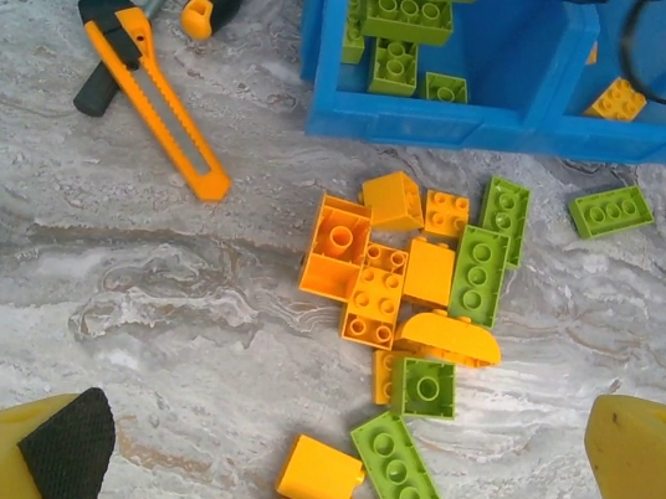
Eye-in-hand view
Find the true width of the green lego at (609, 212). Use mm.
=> Somewhere near 31 millimeters.
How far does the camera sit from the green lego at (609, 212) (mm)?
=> I'd say 374 millimeters.
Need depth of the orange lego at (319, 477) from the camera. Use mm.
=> Around 263 millimeters.
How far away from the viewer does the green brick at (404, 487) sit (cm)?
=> The camera is 27.6 centimeters from the green brick at (404, 487).
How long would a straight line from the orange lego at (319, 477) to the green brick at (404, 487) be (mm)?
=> I'd say 51 millimeters.
